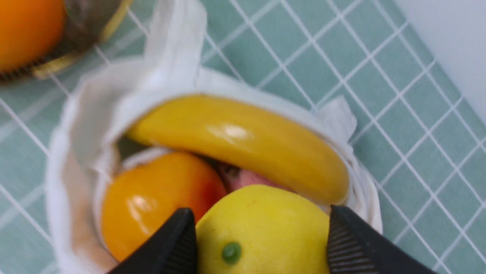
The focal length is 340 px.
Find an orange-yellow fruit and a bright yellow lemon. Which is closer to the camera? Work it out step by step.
Orange-yellow fruit: at (155, 197), depth ~ 18.8 cm
Bright yellow lemon: at (262, 231), depth ~ 10.1 cm
Depths: 10.1 < 18.8
Closer: bright yellow lemon
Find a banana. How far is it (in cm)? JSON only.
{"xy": [243, 140], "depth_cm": 18.9}
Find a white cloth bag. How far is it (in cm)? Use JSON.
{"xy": [76, 152], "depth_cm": 20.2}
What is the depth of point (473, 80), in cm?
34.1
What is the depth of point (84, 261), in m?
0.183
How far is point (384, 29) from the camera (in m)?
0.343
